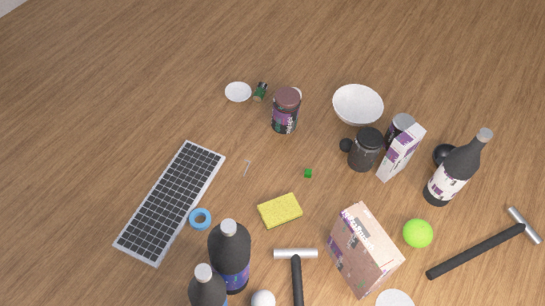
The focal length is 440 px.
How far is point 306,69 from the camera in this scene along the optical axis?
57.70 inches

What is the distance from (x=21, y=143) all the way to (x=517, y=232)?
54.61 inches

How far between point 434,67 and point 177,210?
0.99 metres

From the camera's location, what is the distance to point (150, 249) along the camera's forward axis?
42.46 inches

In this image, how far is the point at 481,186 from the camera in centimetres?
126.0

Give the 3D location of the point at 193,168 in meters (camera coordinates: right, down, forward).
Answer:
(-0.220, 0.044, 1.210)

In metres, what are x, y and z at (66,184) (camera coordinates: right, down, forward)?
(-0.560, 0.086, 1.177)

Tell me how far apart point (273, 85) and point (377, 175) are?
1.454 feet

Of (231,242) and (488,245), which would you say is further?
(488,245)

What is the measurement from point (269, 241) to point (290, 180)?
0.19 meters

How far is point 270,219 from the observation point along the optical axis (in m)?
1.13

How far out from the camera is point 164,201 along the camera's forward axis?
1151mm

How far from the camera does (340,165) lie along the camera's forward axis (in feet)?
4.16

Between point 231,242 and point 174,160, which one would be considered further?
point 174,160

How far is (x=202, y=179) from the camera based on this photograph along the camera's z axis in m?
1.20

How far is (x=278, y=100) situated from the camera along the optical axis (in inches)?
47.49
